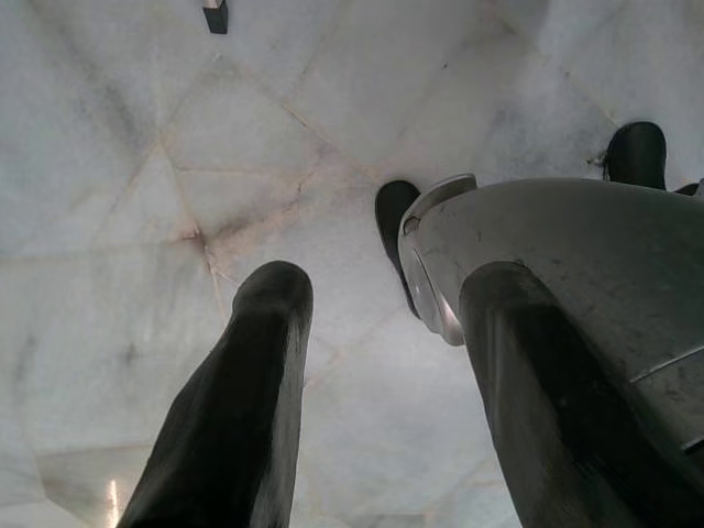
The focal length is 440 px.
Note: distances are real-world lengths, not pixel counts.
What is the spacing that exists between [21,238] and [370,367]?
51.7cm

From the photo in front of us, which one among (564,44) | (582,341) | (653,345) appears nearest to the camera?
(582,341)

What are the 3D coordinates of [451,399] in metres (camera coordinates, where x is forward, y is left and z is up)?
(0.629, -0.141, -0.186)

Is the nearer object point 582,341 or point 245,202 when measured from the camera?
point 582,341

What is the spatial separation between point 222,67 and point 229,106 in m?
0.05

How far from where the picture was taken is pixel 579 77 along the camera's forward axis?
0.54m

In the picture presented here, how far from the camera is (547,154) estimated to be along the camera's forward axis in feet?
1.83

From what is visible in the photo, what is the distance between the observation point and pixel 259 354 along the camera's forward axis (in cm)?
6.6

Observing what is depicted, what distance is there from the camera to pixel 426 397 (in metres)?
0.63

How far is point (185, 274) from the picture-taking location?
1.998 ft

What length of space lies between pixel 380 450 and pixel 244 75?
1.797 ft

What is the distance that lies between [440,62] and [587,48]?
7.00 inches

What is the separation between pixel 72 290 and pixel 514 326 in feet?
2.27

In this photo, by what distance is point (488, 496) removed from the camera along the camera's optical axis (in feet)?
2.17

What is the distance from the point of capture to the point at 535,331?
7.0cm

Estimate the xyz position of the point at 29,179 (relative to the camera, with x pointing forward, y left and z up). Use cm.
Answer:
(58.5, 43.2, 11.9)

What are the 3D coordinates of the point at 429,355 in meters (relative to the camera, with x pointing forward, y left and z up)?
(0.616, -0.108, -0.121)

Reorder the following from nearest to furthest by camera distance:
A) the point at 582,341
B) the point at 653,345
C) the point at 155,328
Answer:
the point at 582,341, the point at 653,345, the point at 155,328

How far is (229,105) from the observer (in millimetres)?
552

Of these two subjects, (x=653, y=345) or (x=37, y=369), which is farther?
(x=37, y=369)

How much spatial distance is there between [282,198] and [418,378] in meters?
0.31

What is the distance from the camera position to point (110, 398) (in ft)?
2.16

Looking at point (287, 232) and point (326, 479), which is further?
point (326, 479)
